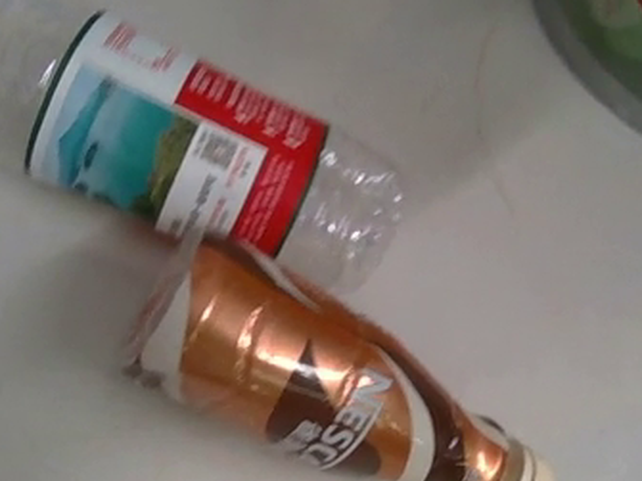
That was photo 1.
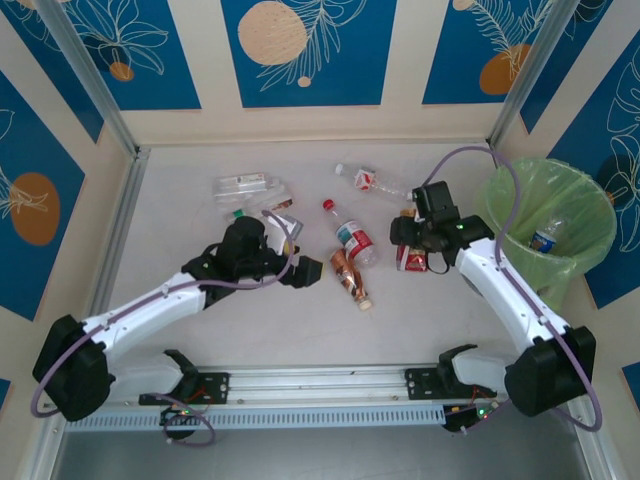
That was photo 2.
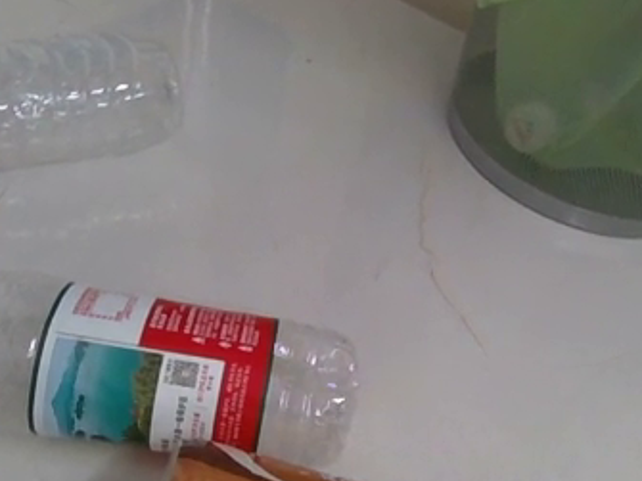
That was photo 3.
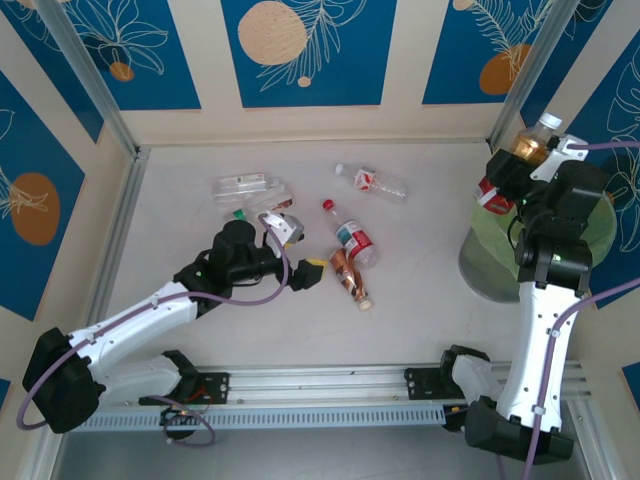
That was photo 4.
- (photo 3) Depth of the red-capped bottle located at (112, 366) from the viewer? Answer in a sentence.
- The red-capped bottle located at (112, 366) appears at a camera distance of 12.0 inches.
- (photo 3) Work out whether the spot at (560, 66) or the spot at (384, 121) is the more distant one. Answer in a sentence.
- Of the spot at (560, 66) and the spot at (384, 121), the one with the larger depth is the spot at (384, 121).
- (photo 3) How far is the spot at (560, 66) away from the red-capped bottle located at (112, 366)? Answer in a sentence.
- distance from the spot at (560, 66) to the red-capped bottle located at (112, 366) is roughly 12.3 inches
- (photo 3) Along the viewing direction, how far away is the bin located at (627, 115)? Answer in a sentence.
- The z-distance from the camera to the bin located at (627, 115) is 17.7 inches.
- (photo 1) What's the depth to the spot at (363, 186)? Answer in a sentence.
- Looking through the camera, the spot at (363, 186) is about 11.2 inches away.
